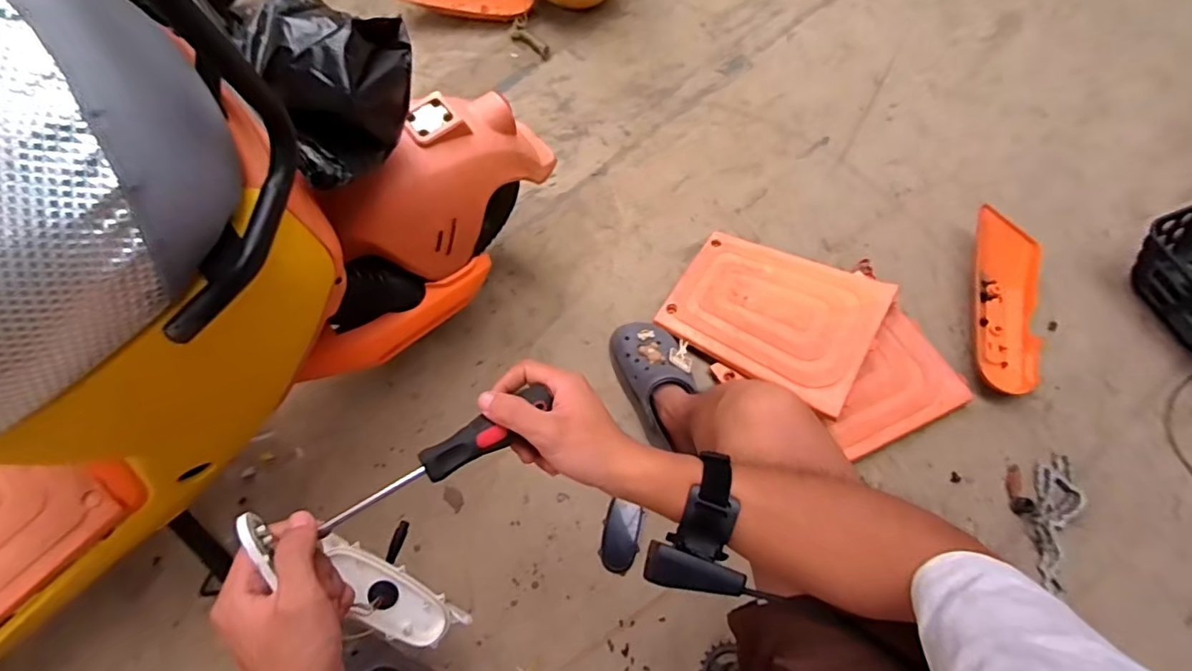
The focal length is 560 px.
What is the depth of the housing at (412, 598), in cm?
49.5
